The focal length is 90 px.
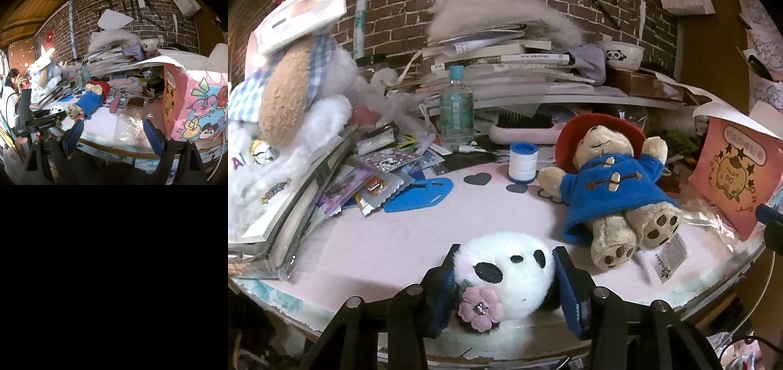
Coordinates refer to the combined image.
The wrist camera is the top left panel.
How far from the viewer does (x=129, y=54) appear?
1.293 feet

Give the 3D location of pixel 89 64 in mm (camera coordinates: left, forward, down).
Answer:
(158, 513, -206)

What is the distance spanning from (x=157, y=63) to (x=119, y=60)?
0.586 ft

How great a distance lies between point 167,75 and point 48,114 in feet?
1.12

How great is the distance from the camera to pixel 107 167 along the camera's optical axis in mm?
210

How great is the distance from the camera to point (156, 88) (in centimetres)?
28.7

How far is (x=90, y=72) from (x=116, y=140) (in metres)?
0.38

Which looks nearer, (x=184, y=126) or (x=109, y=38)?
(x=184, y=126)

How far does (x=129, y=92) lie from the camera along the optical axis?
0.33 meters

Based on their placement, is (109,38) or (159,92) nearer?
(159,92)

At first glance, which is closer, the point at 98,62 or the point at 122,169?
the point at 122,169

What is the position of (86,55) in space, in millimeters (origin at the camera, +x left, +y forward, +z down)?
(166, 471, -253)

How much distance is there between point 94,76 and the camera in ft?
1.47

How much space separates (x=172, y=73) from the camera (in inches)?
4.11

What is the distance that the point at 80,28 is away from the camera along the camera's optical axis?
25.54 inches

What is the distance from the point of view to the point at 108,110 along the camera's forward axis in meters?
0.25

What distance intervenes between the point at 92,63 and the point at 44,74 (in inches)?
10.62
